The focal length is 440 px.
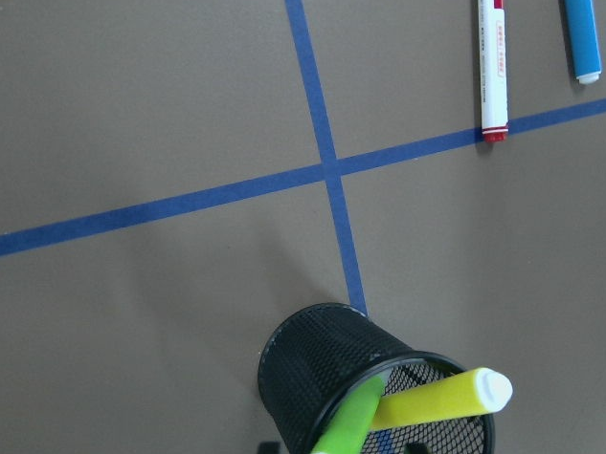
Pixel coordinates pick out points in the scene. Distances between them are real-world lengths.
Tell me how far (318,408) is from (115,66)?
0.191 metres

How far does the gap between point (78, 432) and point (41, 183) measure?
132mm

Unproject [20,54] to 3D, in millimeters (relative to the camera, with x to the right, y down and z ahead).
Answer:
(-135, -83, 210)

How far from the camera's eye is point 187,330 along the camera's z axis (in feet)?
0.806

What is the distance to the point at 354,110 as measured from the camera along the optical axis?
0.263m

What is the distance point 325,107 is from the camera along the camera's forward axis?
0.257 m

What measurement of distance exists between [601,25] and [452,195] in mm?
172

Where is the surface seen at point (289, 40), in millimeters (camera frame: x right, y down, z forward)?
(-8, -105, 248)

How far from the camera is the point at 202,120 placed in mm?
238

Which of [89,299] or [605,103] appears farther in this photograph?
[605,103]

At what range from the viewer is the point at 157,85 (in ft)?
0.753

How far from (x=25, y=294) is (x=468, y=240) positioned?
0.262 metres

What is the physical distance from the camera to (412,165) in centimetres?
27.8

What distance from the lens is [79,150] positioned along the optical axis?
0.222 m

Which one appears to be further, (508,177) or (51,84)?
(508,177)

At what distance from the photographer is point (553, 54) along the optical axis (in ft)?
0.995

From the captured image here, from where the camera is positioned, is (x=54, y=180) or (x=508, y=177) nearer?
(x=54, y=180)

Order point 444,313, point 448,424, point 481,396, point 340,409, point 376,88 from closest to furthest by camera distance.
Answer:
point 481,396 → point 340,409 → point 448,424 → point 376,88 → point 444,313

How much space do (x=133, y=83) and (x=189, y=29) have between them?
0.041m

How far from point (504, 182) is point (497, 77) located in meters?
0.069

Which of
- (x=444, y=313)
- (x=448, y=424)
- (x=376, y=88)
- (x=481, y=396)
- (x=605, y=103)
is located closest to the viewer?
(x=481, y=396)

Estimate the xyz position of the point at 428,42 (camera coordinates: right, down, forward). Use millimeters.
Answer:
(78, -115, 273)

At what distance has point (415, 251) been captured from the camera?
11.21 inches
